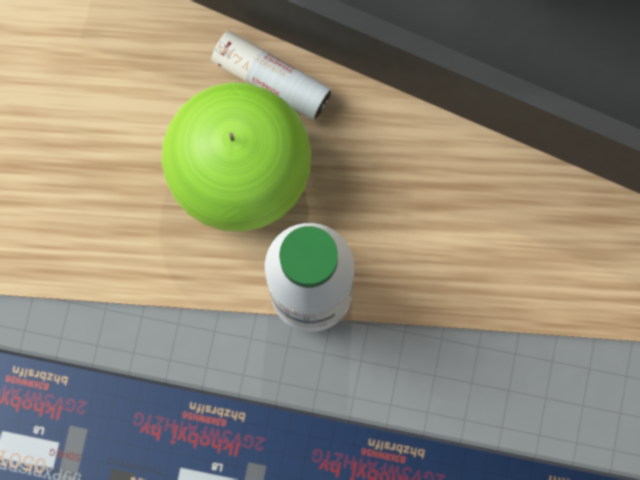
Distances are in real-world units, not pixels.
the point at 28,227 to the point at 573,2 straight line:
34.7 centimetres
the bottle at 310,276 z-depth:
82.7 centimetres
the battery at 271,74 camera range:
94.1 centimetres
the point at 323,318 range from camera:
89.0 centimetres
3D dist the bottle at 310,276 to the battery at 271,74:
16.3 centimetres
